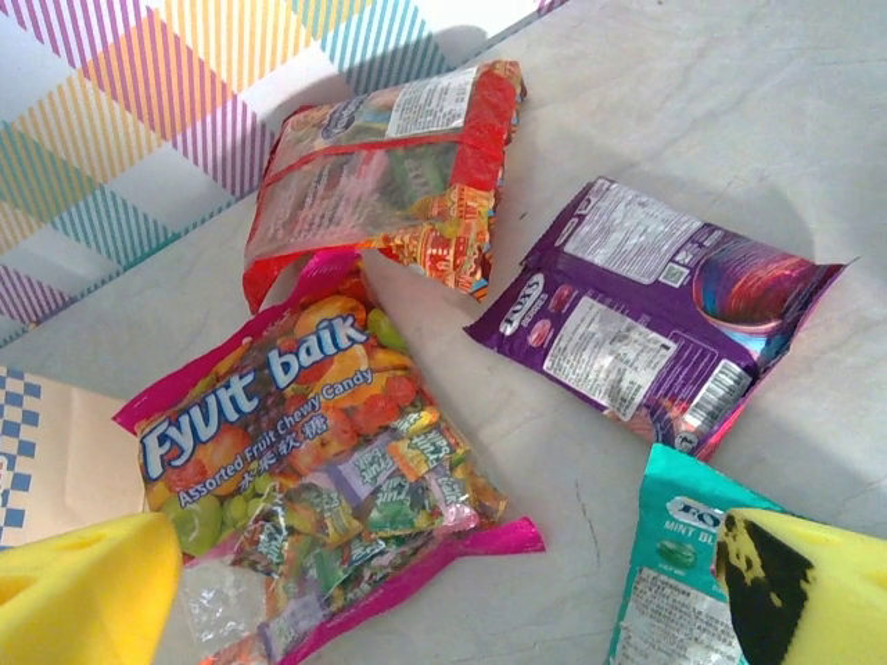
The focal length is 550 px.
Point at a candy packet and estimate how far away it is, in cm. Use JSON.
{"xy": [652, 311], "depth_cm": 29.1}
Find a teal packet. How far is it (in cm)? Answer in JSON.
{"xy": [672, 622], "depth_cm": 23.0}
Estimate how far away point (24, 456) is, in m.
0.37
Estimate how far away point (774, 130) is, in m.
0.33
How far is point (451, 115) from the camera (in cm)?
38.1
